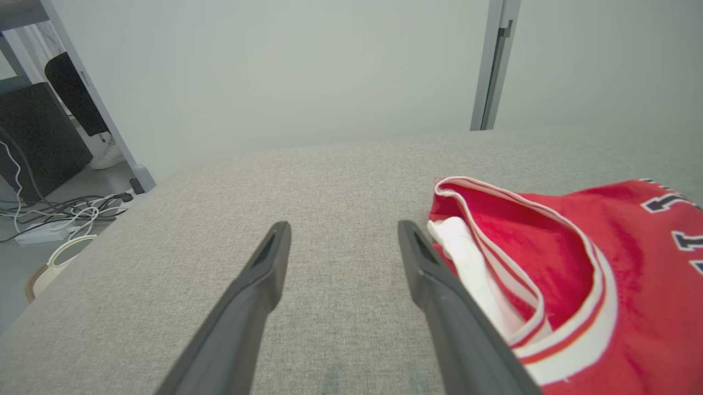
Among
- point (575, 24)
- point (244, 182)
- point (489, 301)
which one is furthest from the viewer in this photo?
point (575, 24)

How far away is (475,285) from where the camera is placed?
15.0cm

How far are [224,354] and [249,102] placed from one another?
68.6cm

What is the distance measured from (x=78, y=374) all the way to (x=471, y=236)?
0.913 feet

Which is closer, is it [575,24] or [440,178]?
[440,178]

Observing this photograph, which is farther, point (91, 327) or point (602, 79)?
point (602, 79)

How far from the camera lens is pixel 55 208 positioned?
42.25 inches

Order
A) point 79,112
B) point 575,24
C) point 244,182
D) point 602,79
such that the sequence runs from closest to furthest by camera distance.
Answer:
point 244,182 → point 575,24 → point 602,79 → point 79,112

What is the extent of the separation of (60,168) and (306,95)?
53.68 inches

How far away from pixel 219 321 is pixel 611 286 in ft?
0.606

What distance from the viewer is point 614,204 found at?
186mm

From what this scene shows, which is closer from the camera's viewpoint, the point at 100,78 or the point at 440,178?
the point at 440,178

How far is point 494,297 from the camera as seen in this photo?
0.151 metres

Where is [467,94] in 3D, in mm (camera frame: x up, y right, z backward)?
(234, 277, -644)

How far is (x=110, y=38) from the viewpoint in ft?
1.867

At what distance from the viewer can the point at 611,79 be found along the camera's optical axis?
62.0 cm

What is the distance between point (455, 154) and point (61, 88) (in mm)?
1619

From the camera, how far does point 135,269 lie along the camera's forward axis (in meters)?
0.246

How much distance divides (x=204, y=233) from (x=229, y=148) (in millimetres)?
516

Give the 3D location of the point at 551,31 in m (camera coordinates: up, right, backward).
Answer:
(0.351, 0.433, -0.567)

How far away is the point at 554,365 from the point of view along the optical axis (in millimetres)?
116

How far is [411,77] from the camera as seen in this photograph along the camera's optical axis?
62.1 cm

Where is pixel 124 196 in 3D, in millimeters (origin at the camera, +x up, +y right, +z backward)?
(-16, -911, -1059)
